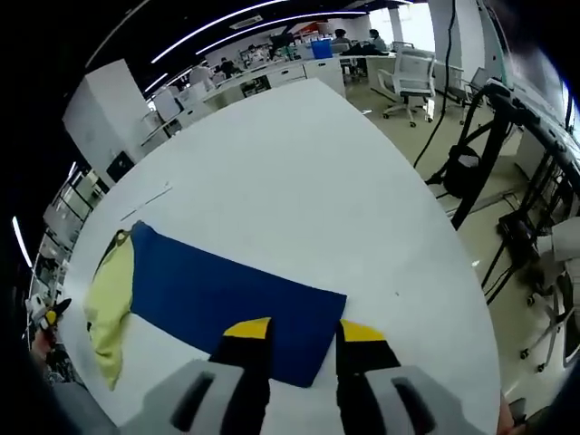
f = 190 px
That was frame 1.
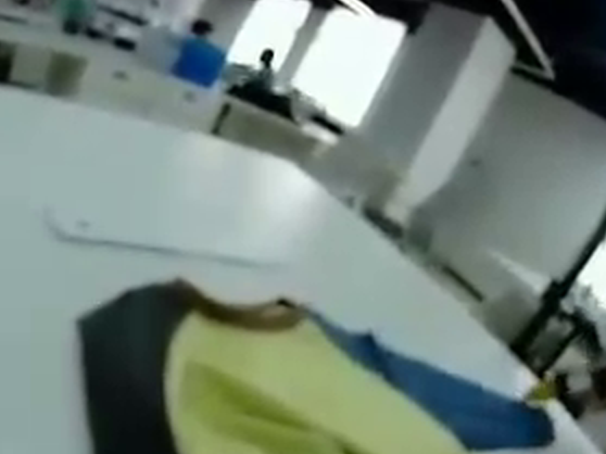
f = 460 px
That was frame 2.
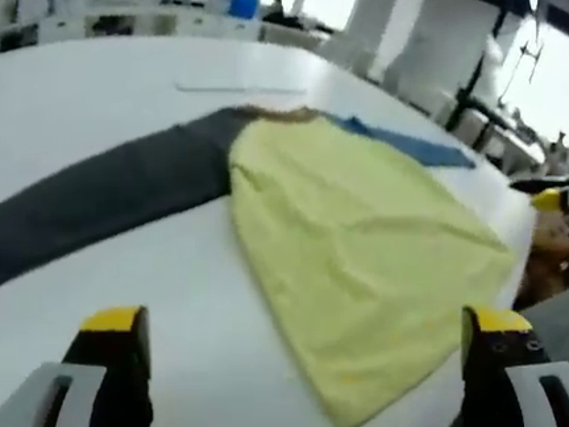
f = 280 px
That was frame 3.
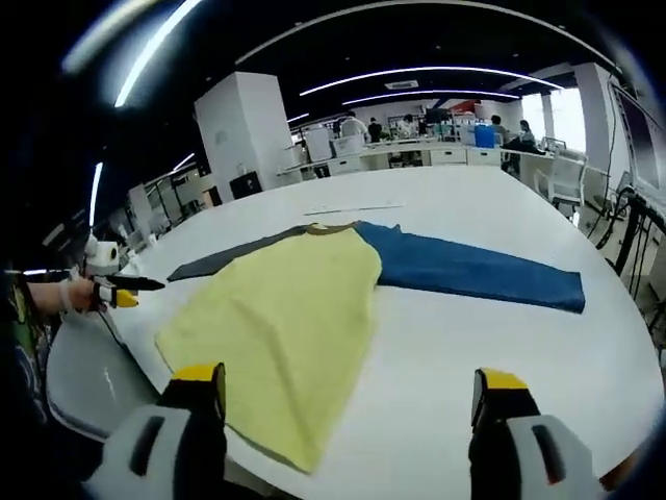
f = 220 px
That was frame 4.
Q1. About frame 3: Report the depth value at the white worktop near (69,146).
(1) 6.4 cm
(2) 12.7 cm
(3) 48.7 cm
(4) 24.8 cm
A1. 4

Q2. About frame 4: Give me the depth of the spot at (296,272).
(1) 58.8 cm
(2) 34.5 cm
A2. 2

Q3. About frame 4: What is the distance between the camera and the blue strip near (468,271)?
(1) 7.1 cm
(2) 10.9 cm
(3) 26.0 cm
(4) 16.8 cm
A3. 3

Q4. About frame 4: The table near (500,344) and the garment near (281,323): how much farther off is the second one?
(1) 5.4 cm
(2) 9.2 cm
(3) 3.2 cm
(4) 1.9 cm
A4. 2

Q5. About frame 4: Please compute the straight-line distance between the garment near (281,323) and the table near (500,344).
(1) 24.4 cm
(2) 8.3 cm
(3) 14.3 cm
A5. 1

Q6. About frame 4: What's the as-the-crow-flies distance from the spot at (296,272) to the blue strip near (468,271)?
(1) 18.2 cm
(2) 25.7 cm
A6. 2

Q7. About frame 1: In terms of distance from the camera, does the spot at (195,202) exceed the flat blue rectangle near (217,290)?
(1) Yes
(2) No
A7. 1

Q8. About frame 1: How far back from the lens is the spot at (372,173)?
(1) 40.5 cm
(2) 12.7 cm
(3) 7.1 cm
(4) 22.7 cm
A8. 4

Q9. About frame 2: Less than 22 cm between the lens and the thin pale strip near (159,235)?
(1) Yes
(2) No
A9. 2

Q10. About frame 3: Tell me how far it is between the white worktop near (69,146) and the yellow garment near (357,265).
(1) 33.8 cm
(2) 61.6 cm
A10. 1

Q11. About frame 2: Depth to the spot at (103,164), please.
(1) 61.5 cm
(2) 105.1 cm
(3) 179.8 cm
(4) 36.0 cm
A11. 1

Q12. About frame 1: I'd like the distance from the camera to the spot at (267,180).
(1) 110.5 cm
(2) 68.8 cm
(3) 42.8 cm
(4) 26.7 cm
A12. 4

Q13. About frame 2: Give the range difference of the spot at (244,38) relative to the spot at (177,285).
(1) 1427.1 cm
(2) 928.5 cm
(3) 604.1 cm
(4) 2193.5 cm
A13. 3

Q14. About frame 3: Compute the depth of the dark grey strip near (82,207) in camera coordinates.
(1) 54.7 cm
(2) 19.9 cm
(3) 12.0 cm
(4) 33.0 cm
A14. 2

